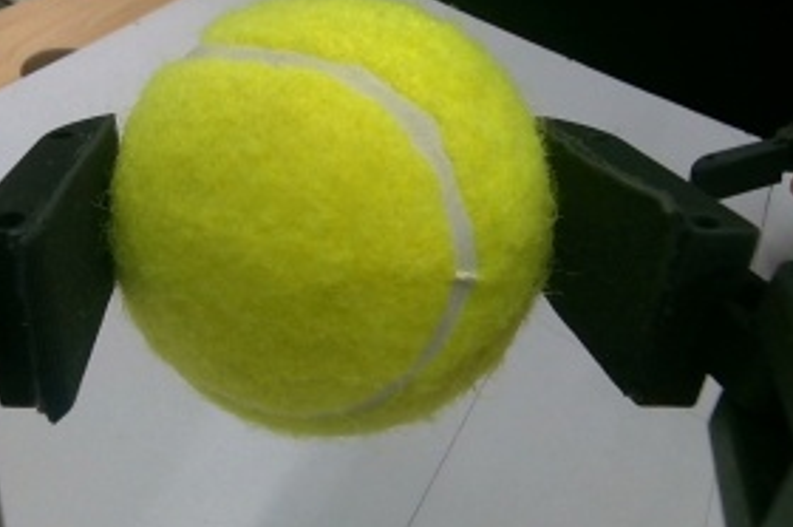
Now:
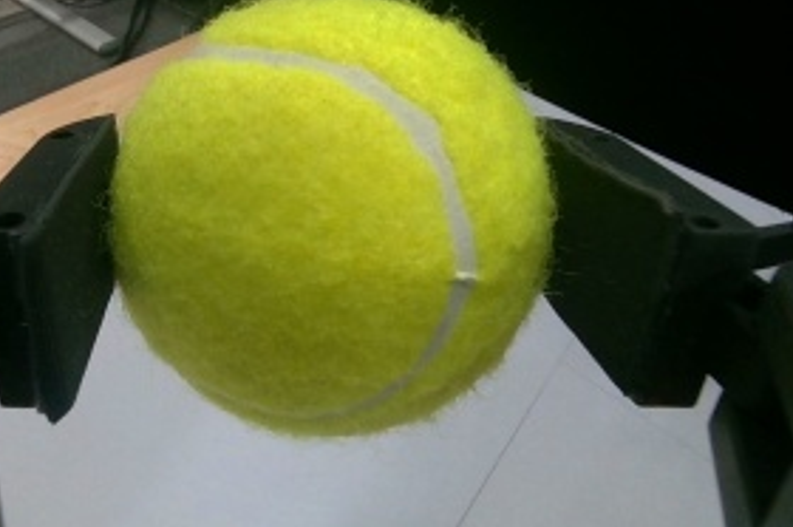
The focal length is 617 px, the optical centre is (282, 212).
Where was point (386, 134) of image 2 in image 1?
moved
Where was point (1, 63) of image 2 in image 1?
out of view
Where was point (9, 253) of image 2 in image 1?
on the gripper
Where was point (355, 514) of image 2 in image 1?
[294, 512]
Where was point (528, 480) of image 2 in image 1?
[495, 452]
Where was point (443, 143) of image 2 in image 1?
moved
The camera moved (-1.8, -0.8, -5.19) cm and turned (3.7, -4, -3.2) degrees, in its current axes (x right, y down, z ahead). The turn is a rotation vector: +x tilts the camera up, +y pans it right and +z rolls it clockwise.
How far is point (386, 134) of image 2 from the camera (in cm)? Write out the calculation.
Match in image 1: it moved, so can't triangulate
Depth ≈ 7.8 cm
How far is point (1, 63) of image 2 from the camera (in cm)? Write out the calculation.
Match in image 1: out of view, so can't triangulate
Depth ≈ 168.0 cm
